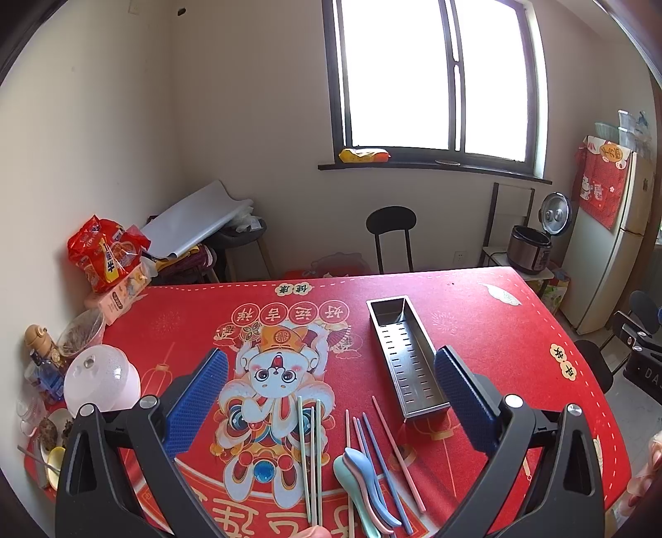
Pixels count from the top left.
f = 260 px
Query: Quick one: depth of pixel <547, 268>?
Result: around 114.3 cm
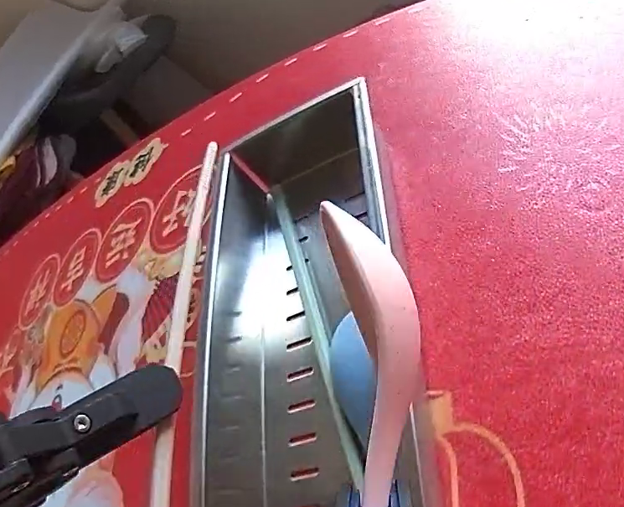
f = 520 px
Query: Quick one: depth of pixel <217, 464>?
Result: around 19.4 cm
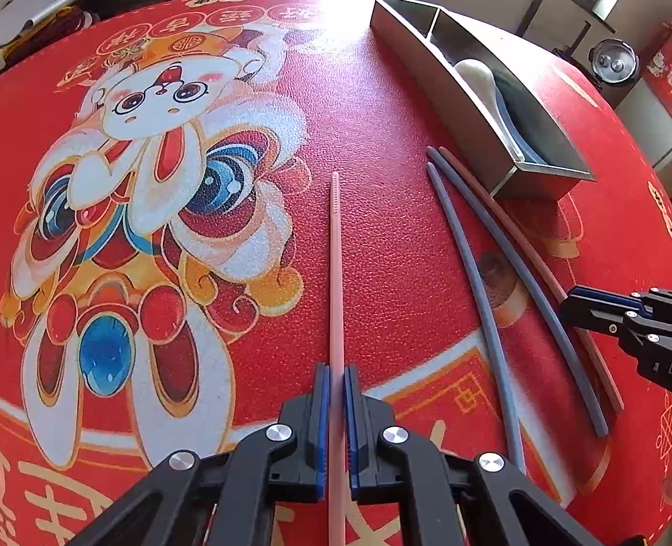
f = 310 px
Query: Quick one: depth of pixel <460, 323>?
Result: around 14.7 cm
